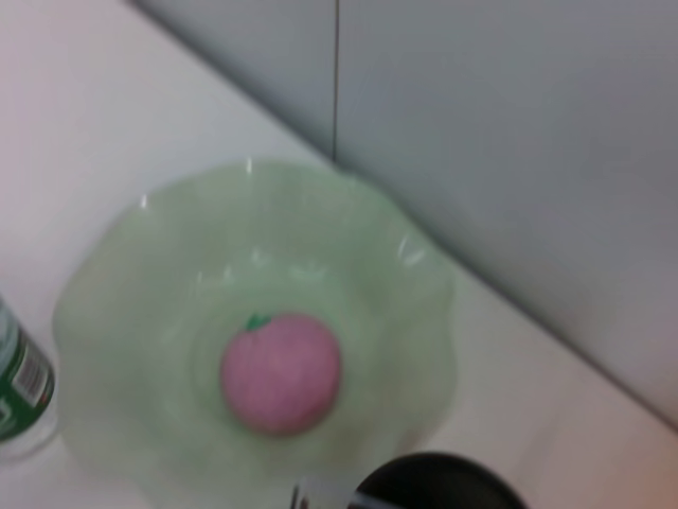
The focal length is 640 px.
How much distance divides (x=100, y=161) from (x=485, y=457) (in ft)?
1.095

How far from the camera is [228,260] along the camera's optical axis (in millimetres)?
414

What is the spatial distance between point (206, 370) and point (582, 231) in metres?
0.229

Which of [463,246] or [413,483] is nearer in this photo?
[413,483]

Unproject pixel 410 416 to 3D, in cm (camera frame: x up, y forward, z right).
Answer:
(-9.2, 36.8, 3.7)

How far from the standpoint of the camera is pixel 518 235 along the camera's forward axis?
1.278 feet

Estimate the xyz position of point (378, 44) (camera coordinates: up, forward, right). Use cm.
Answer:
(12.5, 38.1, 1.9)

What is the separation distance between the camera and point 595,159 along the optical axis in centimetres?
31.6

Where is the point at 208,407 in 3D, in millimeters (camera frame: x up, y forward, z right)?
(-88, 373, -80)

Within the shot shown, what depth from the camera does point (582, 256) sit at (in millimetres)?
360

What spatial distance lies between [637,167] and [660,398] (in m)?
0.154

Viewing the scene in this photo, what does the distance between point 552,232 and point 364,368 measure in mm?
135

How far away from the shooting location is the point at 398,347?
382mm

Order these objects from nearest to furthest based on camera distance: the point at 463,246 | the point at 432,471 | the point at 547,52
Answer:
1. the point at 432,471
2. the point at 547,52
3. the point at 463,246

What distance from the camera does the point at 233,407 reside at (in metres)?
0.343

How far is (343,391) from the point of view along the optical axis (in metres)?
0.381

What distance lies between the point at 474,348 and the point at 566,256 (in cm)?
8.1

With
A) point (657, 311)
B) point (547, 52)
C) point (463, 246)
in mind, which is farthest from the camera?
point (463, 246)

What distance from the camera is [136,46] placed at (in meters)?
0.537

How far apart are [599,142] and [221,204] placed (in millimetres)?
220

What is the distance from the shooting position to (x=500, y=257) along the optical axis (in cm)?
41.4

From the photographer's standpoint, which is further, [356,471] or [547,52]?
[356,471]

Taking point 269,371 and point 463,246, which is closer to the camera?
point 269,371
